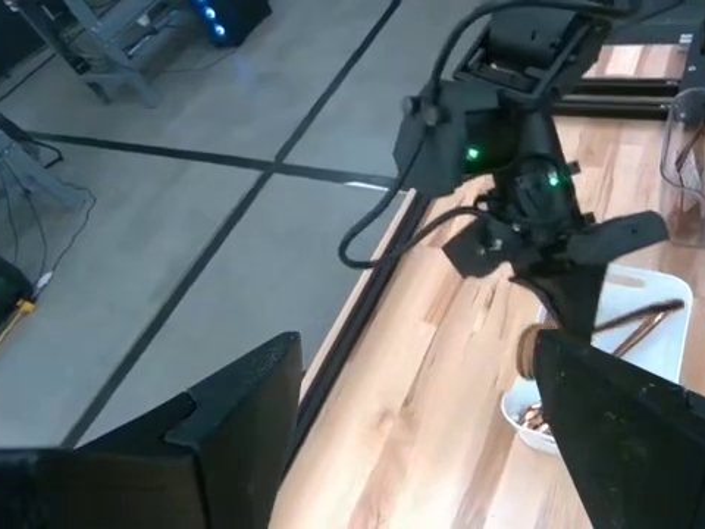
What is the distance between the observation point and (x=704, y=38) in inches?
21.58

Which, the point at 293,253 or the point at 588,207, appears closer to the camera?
the point at 588,207

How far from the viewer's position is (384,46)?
2.850 metres

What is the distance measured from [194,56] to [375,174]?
7.593 feet

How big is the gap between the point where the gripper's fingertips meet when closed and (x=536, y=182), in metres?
0.274

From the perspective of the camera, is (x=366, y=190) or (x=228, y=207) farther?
(x=228, y=207)

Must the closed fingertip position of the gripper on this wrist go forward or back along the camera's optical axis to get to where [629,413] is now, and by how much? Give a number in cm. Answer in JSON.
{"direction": "back", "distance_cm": 3.9}

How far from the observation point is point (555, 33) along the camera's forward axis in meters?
0.313

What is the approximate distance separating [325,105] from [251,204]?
76.0 centimetres

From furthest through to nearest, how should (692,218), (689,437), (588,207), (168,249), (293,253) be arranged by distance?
(168,249), (293,253), (588,207), (692,218), (689,437)

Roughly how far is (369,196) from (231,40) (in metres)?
2.141

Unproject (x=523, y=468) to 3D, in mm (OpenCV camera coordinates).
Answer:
(175, 208, 471)

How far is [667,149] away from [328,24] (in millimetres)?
3176

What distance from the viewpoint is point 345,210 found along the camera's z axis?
6.915ft

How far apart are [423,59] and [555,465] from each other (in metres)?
2.542

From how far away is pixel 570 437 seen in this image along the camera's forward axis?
0.087 meters

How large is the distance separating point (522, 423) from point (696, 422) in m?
0.474

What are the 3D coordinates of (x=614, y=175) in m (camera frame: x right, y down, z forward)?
(0.372, -0.126, 0.650)

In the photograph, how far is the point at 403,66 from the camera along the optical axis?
2.636 metres

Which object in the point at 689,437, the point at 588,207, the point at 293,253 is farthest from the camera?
the point at 293,253

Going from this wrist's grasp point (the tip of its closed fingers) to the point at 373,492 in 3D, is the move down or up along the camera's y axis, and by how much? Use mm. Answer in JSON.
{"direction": "down", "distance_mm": 228}

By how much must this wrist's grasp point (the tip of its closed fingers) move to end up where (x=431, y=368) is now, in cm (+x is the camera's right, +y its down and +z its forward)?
(8.0, 10.6, 46.7)

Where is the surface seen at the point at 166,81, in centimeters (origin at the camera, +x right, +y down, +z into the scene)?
(-136.4, -134.8, 359.0)

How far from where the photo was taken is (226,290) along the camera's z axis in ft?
6.807

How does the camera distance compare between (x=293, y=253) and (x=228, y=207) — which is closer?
(x=293, y=253)

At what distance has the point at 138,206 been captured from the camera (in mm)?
2718

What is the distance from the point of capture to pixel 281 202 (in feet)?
7.555
